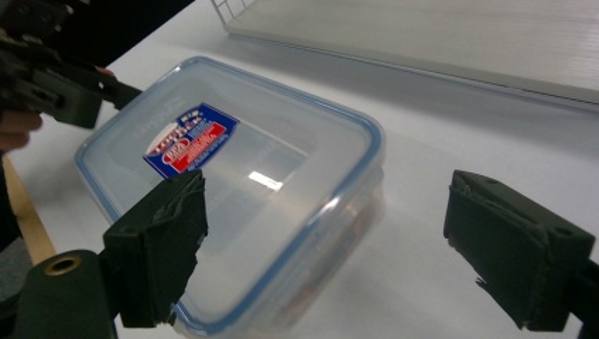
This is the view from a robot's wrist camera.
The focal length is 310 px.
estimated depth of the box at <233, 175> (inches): 6.1
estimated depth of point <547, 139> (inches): 7.5
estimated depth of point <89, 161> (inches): 8.1
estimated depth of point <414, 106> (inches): 9.4
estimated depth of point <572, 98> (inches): 7.6
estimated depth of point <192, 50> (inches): 16.1
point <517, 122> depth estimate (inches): 8.0
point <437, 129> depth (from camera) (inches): 8.6
